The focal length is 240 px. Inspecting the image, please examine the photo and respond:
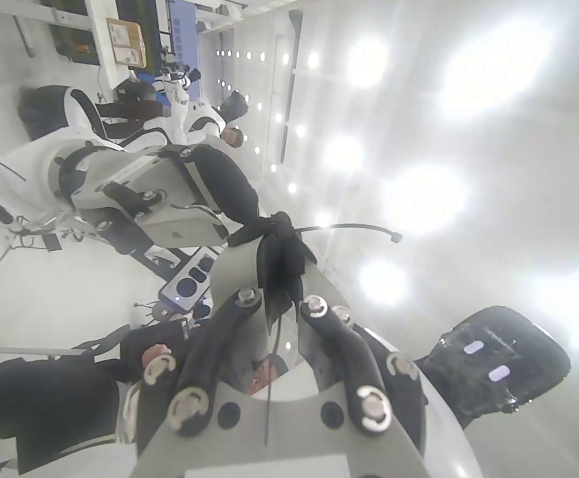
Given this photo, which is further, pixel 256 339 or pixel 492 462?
pixel 492 462

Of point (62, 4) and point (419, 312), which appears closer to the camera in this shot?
point (62, 4)

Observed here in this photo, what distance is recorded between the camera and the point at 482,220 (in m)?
3.033

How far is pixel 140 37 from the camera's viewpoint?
1.633m

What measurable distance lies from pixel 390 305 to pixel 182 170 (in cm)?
475.5

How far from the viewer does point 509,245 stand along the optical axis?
9.288ft

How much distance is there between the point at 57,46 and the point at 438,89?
424.2 centimetres

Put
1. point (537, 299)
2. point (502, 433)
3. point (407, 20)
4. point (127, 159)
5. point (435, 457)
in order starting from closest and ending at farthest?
point (127, 159)
point (435, 457)
point (537, 299)
point (502, 433)
point (407, 20)

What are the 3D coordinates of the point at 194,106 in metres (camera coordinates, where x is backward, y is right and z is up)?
(-2.056, -0.810, 1.121)

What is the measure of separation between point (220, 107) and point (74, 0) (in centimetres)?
136.7

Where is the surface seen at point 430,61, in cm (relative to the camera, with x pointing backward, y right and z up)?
(-335.1, 192.1, 242.5)

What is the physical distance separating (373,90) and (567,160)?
108.79 inches

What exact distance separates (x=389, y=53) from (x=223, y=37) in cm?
517.1

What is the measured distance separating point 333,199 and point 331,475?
5.253m

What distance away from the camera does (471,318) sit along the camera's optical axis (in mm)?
518

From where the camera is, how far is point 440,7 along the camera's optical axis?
3190mm

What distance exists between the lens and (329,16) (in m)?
4.644

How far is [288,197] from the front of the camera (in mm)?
6394

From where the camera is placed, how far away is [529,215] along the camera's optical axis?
265.8cm

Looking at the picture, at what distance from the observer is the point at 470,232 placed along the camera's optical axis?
124.49 inches

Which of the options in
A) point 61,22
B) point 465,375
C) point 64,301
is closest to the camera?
point 465,375

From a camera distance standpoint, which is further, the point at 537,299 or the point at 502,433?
the point at 502,433

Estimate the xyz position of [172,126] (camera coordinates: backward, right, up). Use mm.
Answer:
(-1893, -921, 883)
